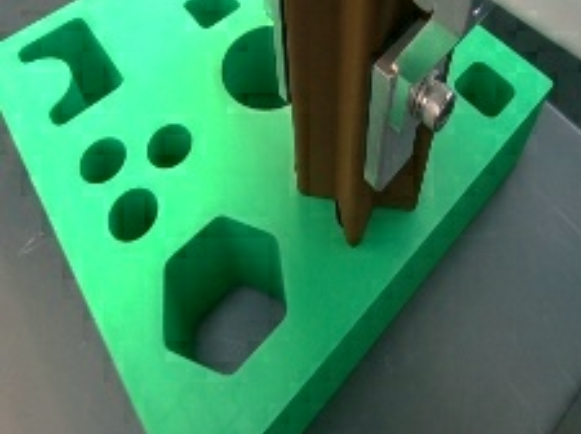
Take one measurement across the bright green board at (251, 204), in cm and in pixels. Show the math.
Real size ~ 23.8 cm
Edge pixels: (31, 27), (390, 315)
Size in the image = sqrt((390 - 31)**2 + (315 - 27)**2) = 460 px
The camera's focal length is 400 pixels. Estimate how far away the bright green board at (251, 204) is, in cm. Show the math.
Distance = focal length * real size / size in the image = 400 * 23.8 / 460 = 20.7 cm
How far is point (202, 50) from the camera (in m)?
0.227
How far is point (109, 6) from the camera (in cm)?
24.5
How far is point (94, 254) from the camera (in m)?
0.169
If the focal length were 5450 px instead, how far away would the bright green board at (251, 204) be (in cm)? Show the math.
Distance = focal length * real size / size in the image = 5450 * 23.8 / 460 = 282.0 cm
